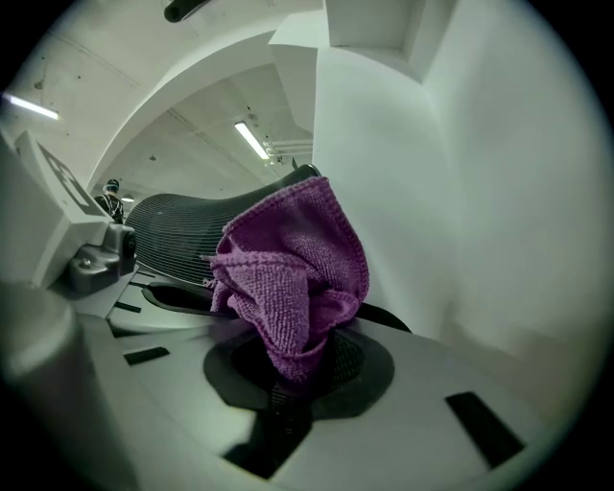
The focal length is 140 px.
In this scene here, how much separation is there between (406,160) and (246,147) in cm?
379.7

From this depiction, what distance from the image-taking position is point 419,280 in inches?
6.30

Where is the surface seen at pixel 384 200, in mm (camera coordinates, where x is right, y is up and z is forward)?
(100, 55, 169)

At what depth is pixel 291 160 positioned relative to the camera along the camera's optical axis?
9.982ft

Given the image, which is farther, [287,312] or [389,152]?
[389,152]

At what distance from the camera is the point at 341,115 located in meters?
0.175

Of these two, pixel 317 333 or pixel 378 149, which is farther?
pixel 378 149

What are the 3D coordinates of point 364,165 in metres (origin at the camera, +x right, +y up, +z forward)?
(0.078, 0.105, 0.173)

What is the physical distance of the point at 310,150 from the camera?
252.4 centimetres

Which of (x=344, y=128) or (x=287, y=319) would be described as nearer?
(x=287, y=319)

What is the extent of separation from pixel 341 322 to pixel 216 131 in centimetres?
371.1

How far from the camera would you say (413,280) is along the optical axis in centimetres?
16.2

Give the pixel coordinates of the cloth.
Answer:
[293,268]

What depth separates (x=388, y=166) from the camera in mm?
163

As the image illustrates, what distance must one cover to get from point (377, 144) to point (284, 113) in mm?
2752

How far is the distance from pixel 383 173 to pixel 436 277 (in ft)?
0.514

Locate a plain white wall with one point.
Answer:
(464,193)

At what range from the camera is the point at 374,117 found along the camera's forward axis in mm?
163

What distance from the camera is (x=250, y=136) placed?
2.122 m
